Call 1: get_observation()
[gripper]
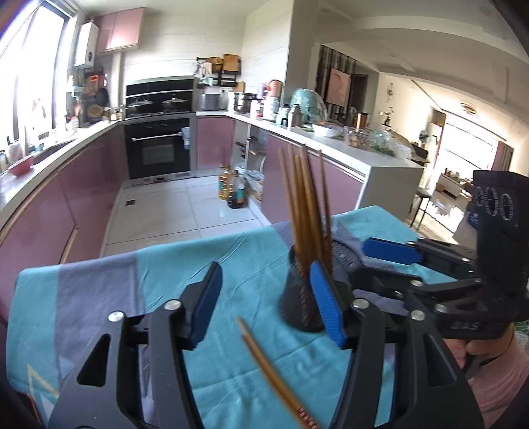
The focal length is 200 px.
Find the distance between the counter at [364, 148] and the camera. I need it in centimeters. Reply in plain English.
The image puts the counter at [364, 148] at a depth of 92 cm.
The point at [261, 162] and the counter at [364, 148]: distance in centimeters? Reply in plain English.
The estimated distance from the counter at [364, 148] to the point at [261, 162] is 94 cm.
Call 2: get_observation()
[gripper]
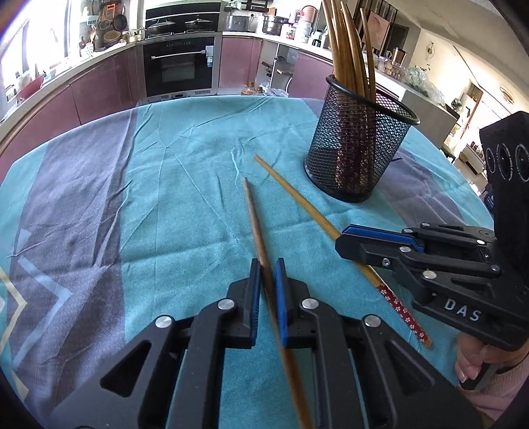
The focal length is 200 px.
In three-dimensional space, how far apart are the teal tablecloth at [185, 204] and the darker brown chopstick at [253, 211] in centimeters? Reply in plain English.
Going straight from the teal tablecloth at [185, 204] to the darker brown chopstick at [253, 211] covers 5 cm.
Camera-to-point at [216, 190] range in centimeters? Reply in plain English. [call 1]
In camera coordinates, the point at [216, 190] has a depth of 212 cm.
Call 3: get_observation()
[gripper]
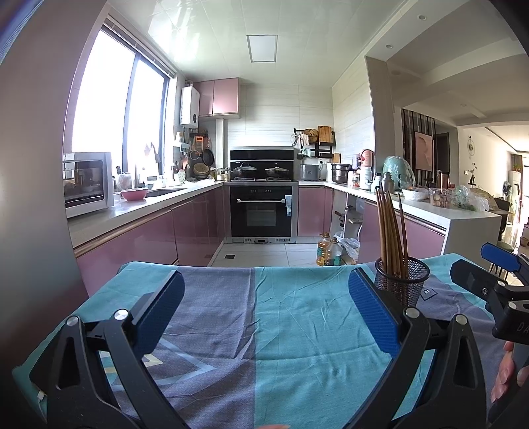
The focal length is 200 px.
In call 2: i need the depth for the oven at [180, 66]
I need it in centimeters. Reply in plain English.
The oven at [180, 66] lies at roughly 158 cm from the camera.
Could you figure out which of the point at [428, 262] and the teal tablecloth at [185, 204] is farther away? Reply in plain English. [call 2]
In terms of distance to the camera, between the point at [428, 262] and the teal tablecloth at [185, 204] the larger belongs to the teal tablecloth at [185, 204].
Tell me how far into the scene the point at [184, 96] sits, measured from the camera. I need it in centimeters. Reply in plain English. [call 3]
The distance from the camera to the point at [184, 96] is 213 cm.
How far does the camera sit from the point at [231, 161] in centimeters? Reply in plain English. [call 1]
Looking through the camera, the point at [231, 161] is about 216 cm away.
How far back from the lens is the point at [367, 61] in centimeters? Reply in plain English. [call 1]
From the lens, the point at [367, 61] is about 290 cm away.
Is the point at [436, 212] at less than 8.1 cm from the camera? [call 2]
No.
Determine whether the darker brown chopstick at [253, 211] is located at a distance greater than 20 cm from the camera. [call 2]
No.
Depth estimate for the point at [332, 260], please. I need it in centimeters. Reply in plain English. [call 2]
Along the camera's viewing axis, the point at [332, 260] is 14 cm out.
